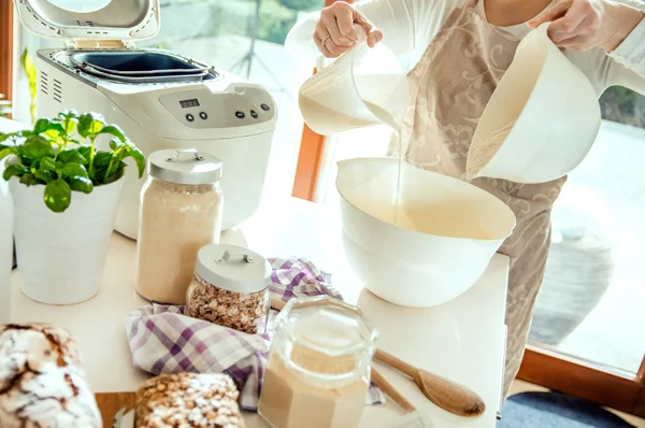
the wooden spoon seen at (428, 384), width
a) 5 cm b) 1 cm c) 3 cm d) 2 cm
a
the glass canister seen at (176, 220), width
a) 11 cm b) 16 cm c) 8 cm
a
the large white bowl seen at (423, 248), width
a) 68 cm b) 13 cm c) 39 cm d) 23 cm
d
